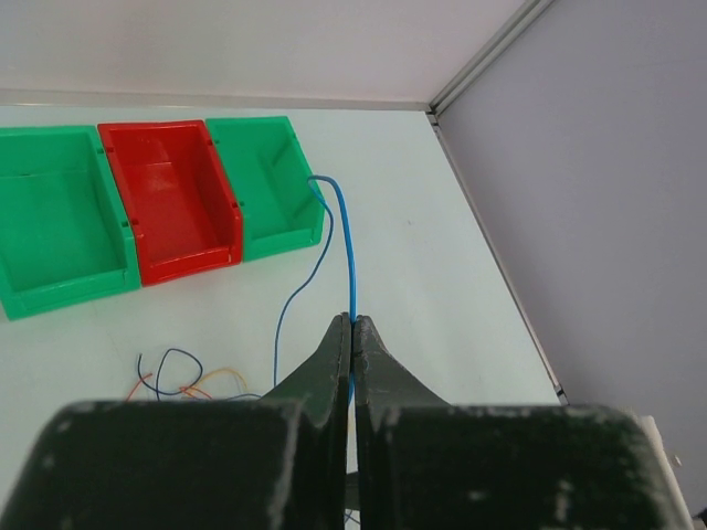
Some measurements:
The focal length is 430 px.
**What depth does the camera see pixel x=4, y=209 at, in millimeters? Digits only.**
462

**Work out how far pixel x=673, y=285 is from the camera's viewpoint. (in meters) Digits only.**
0.682

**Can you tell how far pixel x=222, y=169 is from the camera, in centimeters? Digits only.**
52.8

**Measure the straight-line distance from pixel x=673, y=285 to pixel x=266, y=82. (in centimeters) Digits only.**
72.7

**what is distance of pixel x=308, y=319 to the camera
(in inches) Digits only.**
23.6

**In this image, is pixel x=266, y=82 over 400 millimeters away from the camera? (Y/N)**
Y.

